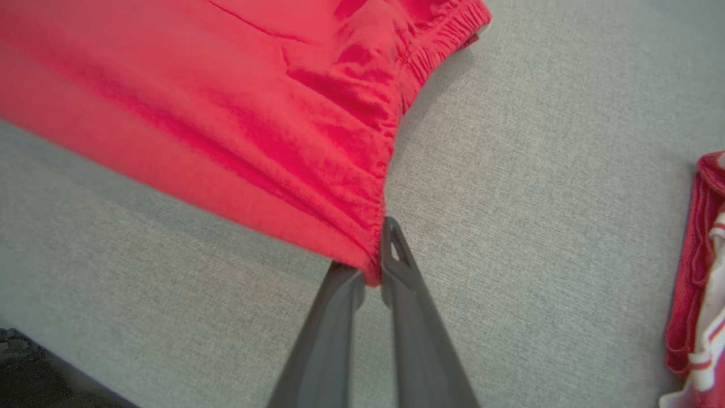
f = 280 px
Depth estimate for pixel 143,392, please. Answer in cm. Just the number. 15.5
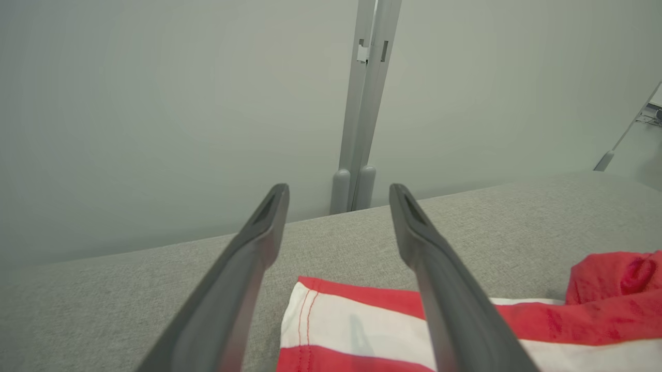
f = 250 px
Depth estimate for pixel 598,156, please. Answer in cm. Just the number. 91.3
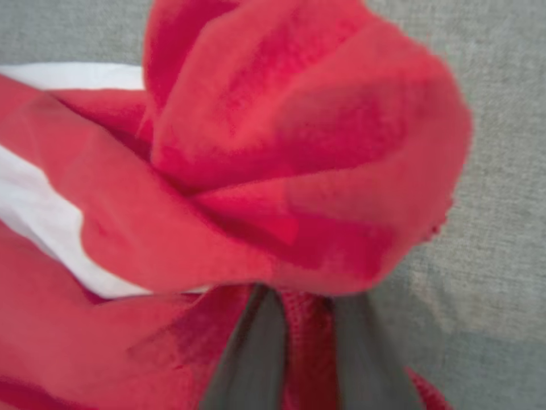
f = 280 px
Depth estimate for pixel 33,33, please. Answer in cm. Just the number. 11.8
